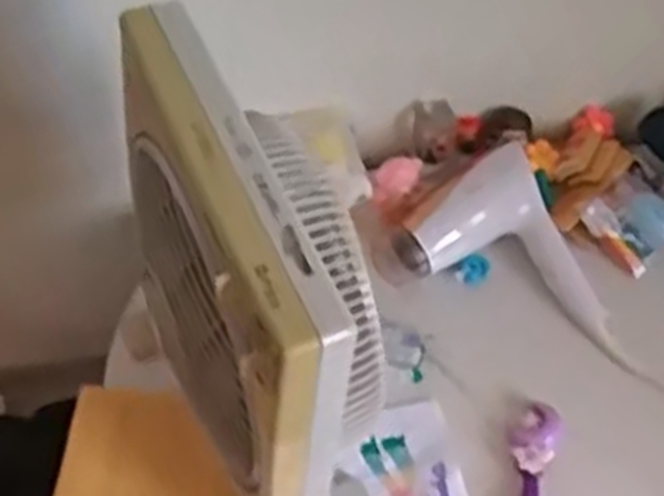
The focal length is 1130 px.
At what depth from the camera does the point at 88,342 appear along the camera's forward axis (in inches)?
57.15

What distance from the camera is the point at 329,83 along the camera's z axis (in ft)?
4.391

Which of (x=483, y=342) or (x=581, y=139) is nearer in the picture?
(x=483, y=342)

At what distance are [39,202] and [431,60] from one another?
490 millimetres

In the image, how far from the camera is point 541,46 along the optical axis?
1385 mm

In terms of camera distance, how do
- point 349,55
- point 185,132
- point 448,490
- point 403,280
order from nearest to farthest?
1. point 185,132
2. point 448,490
3. point 403,280
4. point 349,55

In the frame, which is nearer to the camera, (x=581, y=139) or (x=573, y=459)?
(x=573, y=459)

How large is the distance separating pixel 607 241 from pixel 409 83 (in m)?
0.335

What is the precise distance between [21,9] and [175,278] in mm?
429

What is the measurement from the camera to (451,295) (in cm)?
112.7

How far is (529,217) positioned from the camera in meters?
1.127

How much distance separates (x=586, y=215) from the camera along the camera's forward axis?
3.843 feet

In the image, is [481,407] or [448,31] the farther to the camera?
[448,31]

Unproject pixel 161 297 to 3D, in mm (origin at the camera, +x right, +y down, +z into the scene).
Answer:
(-126, 36, 841)

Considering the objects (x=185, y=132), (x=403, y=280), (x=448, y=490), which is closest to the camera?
(x=185, y=132)

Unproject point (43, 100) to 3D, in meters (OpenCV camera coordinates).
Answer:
(-0.309, -0.158, 1.215)

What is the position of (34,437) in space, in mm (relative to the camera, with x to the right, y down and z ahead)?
(-351, 224, 1351)

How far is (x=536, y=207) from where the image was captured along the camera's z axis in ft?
3.690

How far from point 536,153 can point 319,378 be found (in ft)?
1.971

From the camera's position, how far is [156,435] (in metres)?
1.046

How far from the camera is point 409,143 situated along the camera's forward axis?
47.98 inches

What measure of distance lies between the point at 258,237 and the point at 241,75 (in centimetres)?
63.5

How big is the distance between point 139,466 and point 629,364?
18.79 inches
